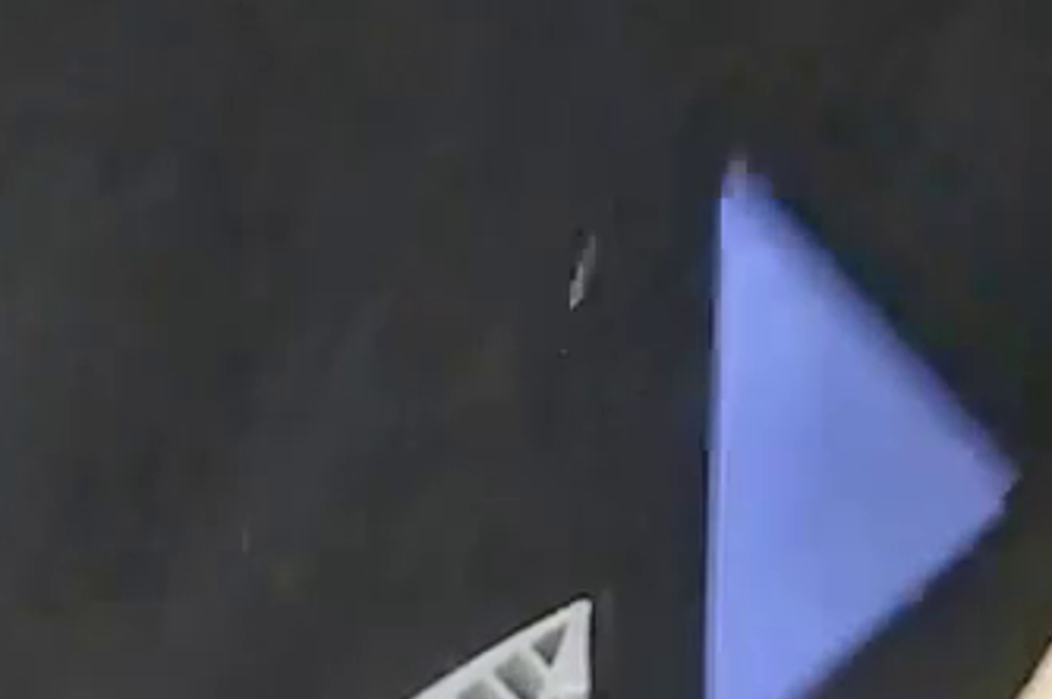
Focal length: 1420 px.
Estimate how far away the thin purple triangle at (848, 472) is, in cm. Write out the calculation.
Real size ≈ 3.9 cm
Edge pixels: (706, 470), (1015, 476)
Size in the image = √((1015 − 706)² + (476 − 470)²) = 309 px
Depth = focal length × real size ÷ size in the image = 1420 × 3.9 ÷ 309 = 17.9 cm
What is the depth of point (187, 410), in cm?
17.2
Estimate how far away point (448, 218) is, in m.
0.168
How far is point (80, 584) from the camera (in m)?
0.176
